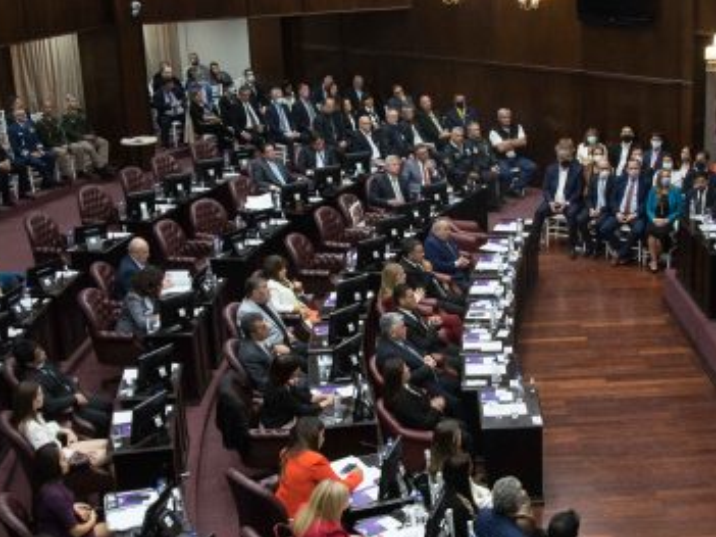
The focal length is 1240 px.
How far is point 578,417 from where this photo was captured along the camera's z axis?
11230 millimetres

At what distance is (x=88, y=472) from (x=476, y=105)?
1413 cm

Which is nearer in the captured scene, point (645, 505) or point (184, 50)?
point (645, 505)

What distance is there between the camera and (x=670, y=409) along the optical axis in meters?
11.4

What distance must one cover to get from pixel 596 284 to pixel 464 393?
6037 mm

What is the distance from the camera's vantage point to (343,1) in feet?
71.3

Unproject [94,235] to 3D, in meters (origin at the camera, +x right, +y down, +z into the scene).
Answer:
(-2.84, -0.35, 13.49)

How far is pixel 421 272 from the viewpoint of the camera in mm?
12540

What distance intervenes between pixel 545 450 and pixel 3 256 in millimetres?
7655

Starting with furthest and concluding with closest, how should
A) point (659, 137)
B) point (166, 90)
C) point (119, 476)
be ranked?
point (166, 90) → point (659, 137) → point (119, 476)

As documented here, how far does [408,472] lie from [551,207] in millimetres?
8861

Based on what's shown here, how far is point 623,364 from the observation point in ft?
41.4

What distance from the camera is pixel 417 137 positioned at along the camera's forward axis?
19011 millimetres

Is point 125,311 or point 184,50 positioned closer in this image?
point 125,311

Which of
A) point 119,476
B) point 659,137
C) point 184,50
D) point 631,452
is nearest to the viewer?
point 119,476

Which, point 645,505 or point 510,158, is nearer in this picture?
point 645,505

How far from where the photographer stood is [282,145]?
18795 mm

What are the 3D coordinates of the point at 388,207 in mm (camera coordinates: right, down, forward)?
(390, -774, 15632)

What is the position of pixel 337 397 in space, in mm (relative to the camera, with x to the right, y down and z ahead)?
(-155, 993, 9583)

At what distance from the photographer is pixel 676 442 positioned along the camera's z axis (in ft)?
35.0

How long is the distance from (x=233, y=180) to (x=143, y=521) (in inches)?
349

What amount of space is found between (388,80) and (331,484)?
17.0 m

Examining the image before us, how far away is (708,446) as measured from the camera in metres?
10.6
